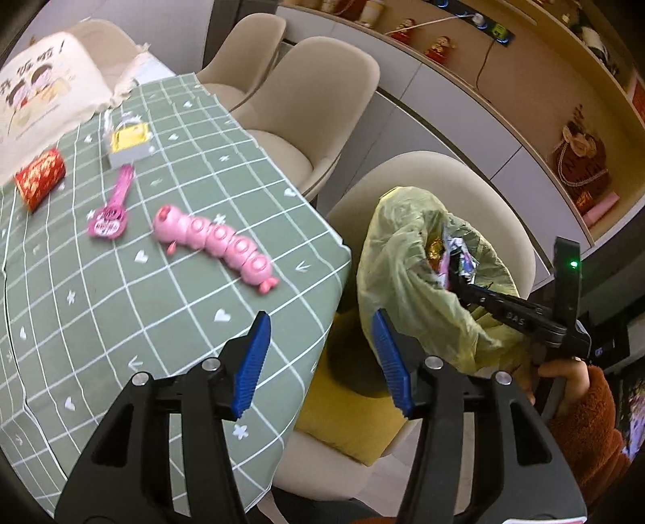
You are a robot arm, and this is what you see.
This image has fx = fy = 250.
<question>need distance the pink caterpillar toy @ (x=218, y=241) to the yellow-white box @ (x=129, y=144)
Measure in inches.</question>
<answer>I'd say 8.3 inches.</answer>
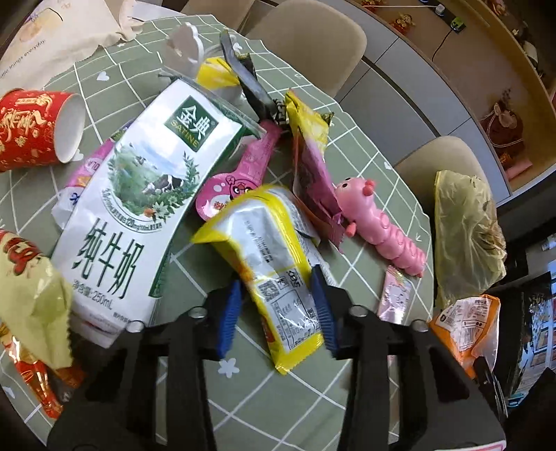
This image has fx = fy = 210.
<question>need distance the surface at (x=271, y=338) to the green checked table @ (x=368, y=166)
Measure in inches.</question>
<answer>I'd say 8.7 inches.</answer>
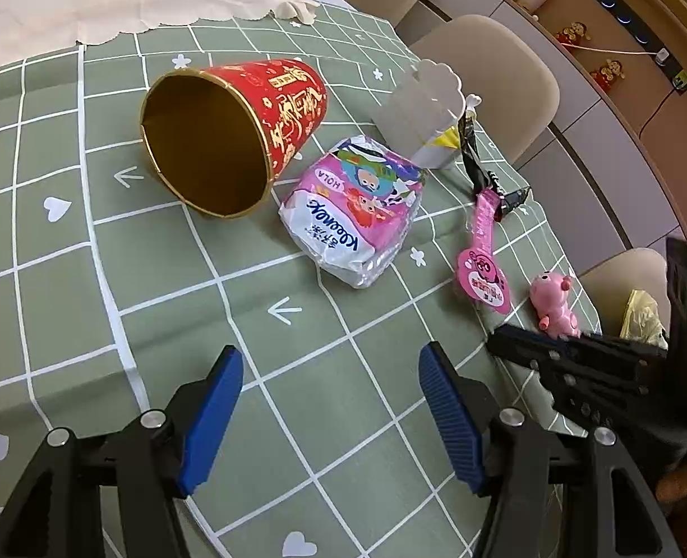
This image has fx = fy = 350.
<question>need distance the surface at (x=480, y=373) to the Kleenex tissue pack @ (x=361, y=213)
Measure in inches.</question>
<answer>I'd say 4.9 inches.</answer>
